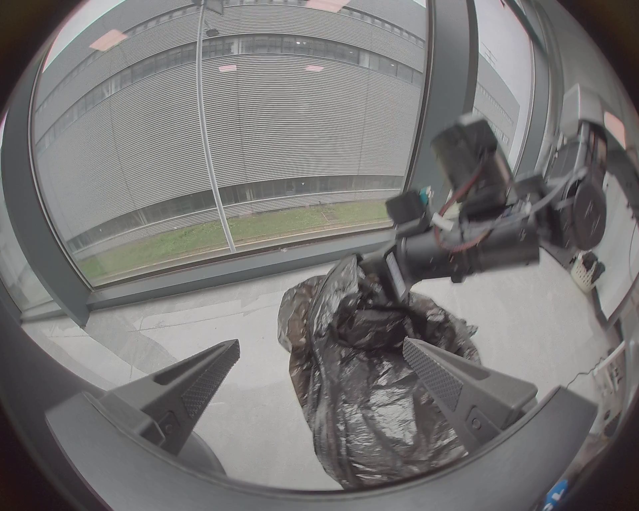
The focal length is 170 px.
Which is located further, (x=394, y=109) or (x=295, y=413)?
(x=394, y=109)

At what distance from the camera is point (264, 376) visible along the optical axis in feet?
1.077

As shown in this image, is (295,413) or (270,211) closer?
(295,413)

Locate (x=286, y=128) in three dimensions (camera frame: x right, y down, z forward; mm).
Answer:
(-89, -341, 388)

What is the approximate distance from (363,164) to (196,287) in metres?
0.695

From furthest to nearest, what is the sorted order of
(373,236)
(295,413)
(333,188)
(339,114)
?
(373,236), (333,188), (339,114), (295,413)

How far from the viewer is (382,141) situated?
19.53 inches

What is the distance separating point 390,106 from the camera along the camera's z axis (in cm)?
42.1

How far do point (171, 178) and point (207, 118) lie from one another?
18.5 centimetres

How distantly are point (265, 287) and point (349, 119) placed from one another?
0.578 m

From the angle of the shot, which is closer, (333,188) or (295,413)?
(295,413)

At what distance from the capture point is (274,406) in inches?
11.05

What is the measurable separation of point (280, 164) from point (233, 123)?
169mm

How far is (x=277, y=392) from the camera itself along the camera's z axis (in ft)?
1.000

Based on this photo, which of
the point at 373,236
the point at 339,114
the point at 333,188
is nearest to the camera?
the point at 339,114

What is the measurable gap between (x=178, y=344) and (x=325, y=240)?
0.587 meters

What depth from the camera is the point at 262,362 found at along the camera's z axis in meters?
0.353

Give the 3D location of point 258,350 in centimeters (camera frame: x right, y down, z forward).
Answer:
(-15.1, 23.1, 37.7)

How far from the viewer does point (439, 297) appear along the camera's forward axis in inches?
20.11

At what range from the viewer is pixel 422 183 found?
557 millimetres

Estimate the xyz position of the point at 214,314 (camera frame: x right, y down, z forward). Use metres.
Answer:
(-0.307, 0.170, 0.437)

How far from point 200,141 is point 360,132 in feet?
1.494

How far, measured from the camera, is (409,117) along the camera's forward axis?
1.512ft
